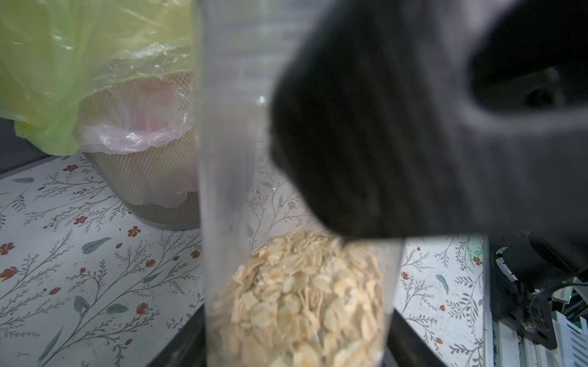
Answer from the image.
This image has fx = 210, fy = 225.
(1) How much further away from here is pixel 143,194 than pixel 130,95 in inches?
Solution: 3.7
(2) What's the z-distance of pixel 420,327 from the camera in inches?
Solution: 10.6
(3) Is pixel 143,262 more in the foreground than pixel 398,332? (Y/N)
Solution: N.
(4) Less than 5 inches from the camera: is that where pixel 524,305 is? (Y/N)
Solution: N.
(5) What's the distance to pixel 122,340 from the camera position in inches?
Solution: 8.7
